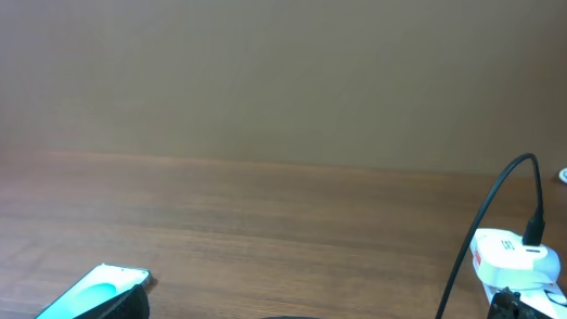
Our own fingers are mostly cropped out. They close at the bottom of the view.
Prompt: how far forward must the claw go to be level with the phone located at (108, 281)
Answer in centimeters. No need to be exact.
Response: 21

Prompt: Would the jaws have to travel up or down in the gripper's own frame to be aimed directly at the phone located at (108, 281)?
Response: down

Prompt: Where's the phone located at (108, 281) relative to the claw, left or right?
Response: left

